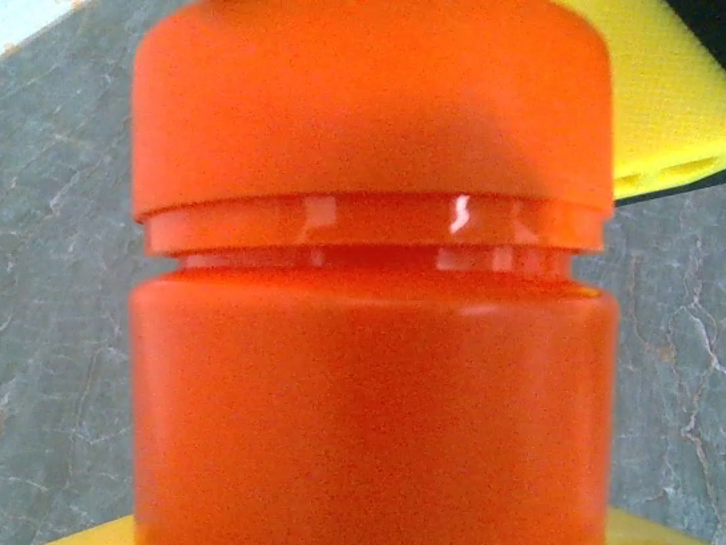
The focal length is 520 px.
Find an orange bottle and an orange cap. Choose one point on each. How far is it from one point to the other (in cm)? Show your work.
Orange bottle: pixel (374, 352), depth ≈ 4.7 cm
Orange cap: pixel (267, 99), depth ≈ 4.9 cm
Gap across the image ≈ 2.6 cm
Depth gap = 4.9 - 4.7 = 0.2 cm
Distance = √(gap across the image² + depth gap²) = √(2.6² + 0.2²) = 2.6 cm
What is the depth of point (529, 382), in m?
0.050
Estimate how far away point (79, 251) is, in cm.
33.5
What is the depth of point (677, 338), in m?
0.303
